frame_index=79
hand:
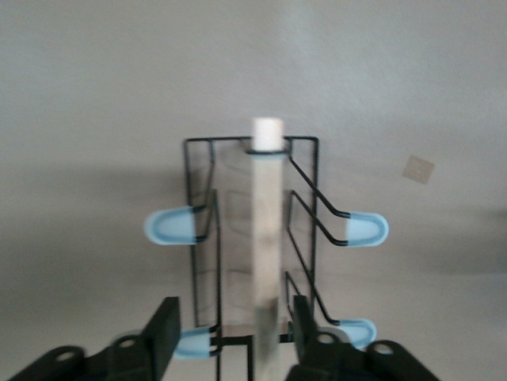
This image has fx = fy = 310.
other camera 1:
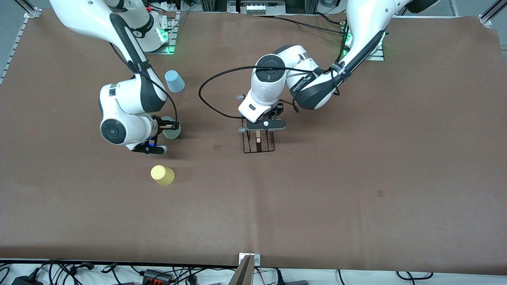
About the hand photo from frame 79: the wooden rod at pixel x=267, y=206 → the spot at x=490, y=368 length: 0.413 m.
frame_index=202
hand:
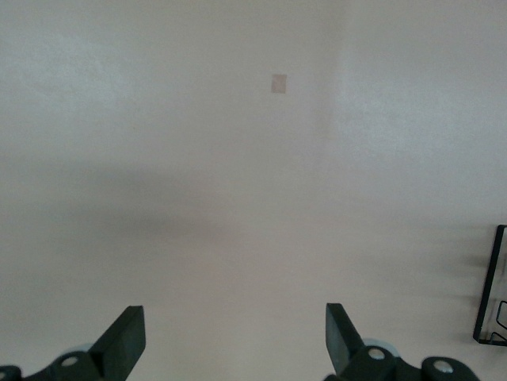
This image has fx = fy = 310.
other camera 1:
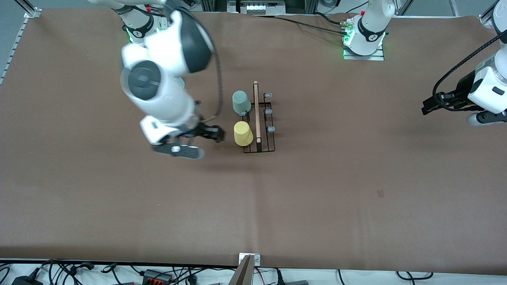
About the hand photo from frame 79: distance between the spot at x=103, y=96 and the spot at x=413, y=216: 0.343 m.
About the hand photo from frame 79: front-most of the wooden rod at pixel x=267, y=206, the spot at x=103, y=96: The wooden rod at pixel x=267, y=206.
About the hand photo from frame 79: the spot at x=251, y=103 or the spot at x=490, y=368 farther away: The spot at x=490, y=368.
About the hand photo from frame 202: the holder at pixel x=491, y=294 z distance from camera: 0.561 m.
